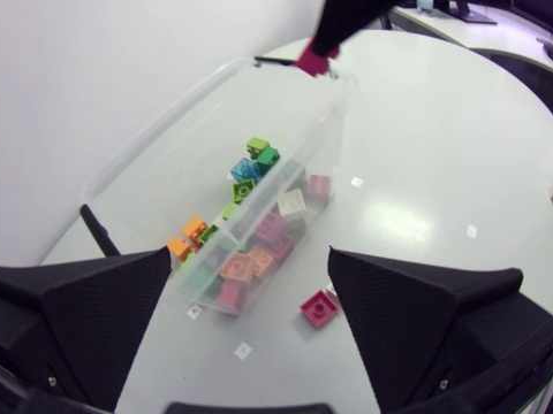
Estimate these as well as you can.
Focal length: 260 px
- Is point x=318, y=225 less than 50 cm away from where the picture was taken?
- Yes.
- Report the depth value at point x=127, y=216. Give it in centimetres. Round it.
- Roughly 27 cm.
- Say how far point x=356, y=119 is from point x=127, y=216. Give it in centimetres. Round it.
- Roughly 42 cm.
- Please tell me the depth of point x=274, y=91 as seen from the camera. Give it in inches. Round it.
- Roughly 13 in.
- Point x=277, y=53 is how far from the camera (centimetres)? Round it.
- Roughly 71 cm.
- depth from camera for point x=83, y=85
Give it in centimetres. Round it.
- Roughly 37 cm.
